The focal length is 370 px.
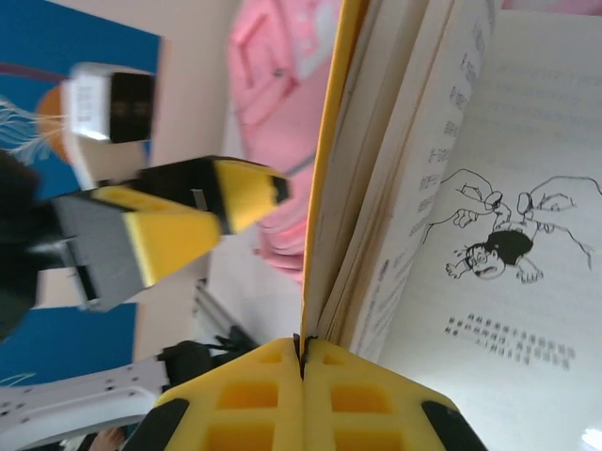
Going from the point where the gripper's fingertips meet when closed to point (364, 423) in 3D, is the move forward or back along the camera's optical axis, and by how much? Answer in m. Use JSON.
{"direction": "back", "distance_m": 0.036}

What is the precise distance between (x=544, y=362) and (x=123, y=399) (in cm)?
45.0

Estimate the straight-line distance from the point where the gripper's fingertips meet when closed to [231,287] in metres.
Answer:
0.611

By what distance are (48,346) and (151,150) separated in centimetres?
42.1

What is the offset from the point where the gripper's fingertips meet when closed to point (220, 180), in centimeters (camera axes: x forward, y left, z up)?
(17.5, 5.8, 6.6)

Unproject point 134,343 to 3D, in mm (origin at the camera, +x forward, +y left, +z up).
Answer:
(787, 354, -253)

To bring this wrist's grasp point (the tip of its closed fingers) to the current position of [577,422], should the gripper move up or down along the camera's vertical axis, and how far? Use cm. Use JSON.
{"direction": "down", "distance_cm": 8.0}

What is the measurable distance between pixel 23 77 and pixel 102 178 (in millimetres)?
544

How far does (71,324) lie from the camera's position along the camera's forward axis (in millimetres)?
709

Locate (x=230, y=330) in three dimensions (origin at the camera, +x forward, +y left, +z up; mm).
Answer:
(659, 122, -187)

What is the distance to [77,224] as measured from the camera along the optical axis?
6.66 inches

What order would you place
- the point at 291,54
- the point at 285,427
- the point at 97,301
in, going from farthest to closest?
the point at 291,54 > the point at 97,301 > the point at 285,427

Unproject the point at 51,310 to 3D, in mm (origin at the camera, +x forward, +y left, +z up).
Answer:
(686, 464, -159)

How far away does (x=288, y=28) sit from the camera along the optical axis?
0.428 m

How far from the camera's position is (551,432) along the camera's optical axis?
8.64 inches

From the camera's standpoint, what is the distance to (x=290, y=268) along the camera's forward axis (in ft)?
1.373

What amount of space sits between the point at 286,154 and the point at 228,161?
0.508 feet

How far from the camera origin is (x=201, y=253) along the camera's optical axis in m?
0.172

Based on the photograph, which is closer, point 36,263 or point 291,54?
point 36,263

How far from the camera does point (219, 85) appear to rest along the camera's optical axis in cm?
77.0

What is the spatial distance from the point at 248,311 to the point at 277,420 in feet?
1.917

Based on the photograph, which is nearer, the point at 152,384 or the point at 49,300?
the point at 152,384

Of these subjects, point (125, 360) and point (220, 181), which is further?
point (125, 360)

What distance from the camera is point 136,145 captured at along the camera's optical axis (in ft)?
0.805

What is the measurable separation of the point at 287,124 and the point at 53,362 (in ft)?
2.168

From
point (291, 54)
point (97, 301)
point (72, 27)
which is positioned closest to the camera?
point (97, 301)

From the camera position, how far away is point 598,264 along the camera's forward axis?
207 millimetres
